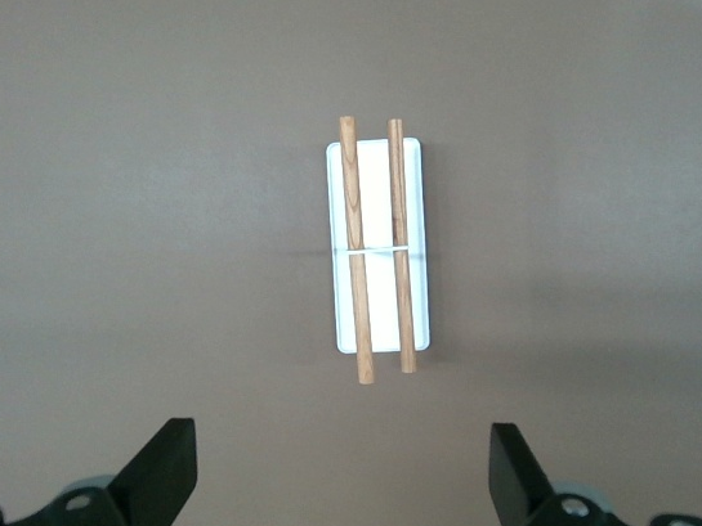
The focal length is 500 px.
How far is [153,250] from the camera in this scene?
600mm

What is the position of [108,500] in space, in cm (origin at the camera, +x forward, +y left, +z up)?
(11.0, 5.2, -5.2)

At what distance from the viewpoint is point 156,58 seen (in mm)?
588

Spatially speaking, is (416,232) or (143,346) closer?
(416,232)

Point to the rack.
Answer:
(379, 246)

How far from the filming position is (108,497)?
10.9cm

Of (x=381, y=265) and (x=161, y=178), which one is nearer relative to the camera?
(x=381, y=265)

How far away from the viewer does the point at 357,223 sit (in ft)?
1.46

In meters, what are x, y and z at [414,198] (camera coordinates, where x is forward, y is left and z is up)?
(0.562, -0.072, 0.073)

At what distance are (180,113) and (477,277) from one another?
392 millimetres

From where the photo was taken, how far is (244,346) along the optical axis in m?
0.60

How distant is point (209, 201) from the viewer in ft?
1.94

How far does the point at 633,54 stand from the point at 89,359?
0.72 meters

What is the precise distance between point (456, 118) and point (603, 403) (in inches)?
14.49

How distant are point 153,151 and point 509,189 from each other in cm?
41.5

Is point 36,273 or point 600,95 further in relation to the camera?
point 36,273

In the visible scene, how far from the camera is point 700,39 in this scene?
1.739 ft

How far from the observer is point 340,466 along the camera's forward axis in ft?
1.95
